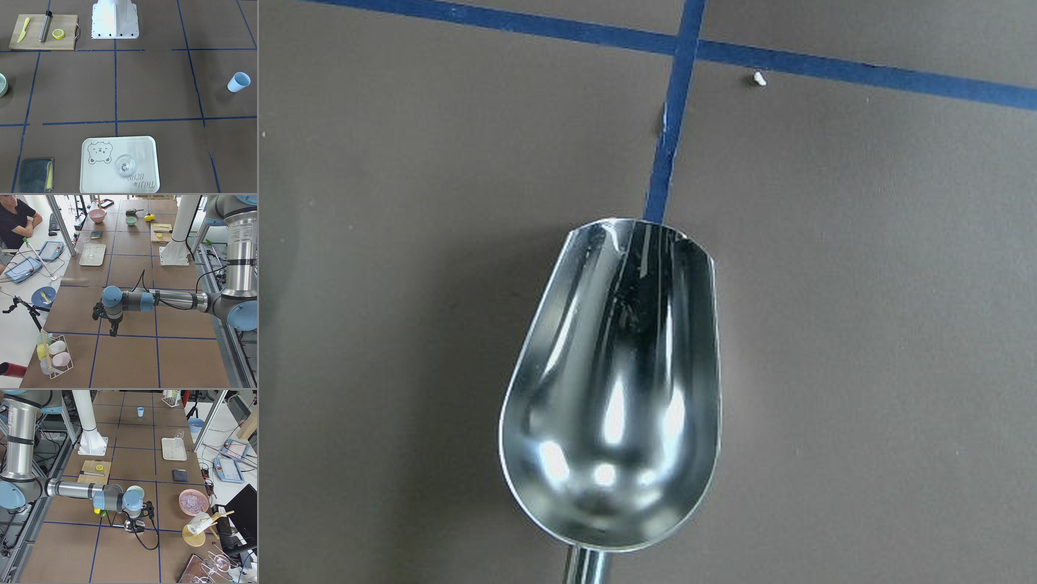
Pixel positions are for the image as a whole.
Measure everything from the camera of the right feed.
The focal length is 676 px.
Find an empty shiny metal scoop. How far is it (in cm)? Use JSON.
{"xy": [611, 387], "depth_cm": 31.2}
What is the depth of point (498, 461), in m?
0.346
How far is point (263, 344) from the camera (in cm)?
36.3
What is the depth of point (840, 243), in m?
0.328
